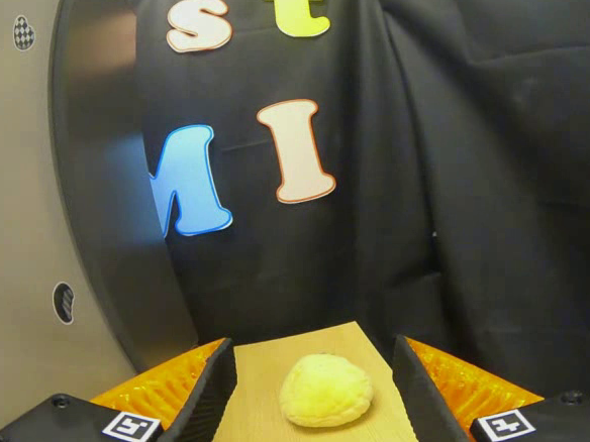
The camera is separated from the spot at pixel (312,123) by 85.1 cm.
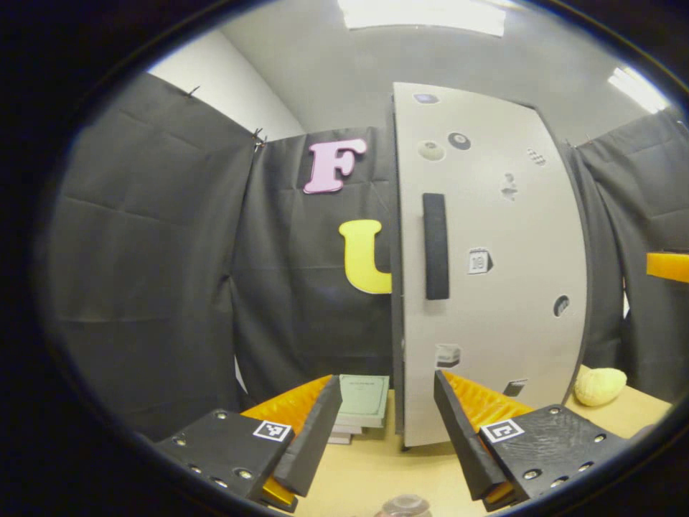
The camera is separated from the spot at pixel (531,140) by 29.7 cm.
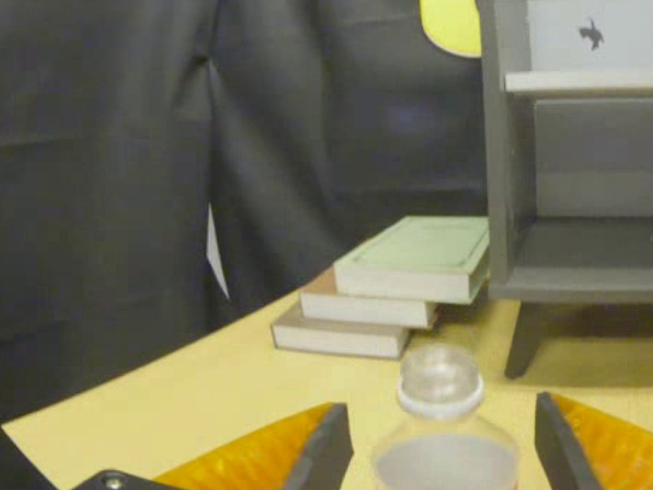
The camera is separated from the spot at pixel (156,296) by 104.3 cm.
